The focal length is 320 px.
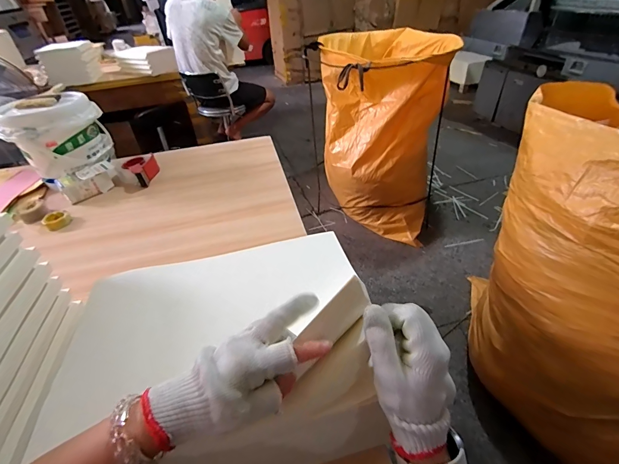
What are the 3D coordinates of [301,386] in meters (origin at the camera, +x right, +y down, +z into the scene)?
(-0.008, 0.154, 0.318)

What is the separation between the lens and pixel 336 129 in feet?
5.802

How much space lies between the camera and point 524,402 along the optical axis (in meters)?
1.101

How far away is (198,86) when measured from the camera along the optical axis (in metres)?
2.171

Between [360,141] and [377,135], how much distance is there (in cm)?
9.2

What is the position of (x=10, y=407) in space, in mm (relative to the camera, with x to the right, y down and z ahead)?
(-381, 224, 409)

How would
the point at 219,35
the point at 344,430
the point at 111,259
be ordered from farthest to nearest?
the point at 219,35 → the point at 111,259 → the point at 344,430

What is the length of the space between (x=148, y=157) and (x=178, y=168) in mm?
97

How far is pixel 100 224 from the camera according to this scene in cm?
90.5

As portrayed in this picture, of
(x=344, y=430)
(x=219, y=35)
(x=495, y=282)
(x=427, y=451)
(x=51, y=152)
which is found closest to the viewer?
(x=427, y=451)

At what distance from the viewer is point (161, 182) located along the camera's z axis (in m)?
1.067

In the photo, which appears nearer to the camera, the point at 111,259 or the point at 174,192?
the point at 111,259

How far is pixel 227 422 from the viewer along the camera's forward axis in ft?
0.870

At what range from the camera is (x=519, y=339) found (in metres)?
1.026

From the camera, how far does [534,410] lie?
1083mm

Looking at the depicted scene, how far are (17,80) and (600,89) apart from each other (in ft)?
8.823

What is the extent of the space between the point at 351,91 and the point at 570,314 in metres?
1.338

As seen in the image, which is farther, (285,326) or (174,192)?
(174,192)

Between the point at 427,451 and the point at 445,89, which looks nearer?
the point at 427,451

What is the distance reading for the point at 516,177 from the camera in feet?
3.384

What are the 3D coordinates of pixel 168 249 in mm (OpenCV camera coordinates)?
(-364, 45, 825)

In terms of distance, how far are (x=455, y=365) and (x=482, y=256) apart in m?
0.745

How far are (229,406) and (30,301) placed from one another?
407 mm
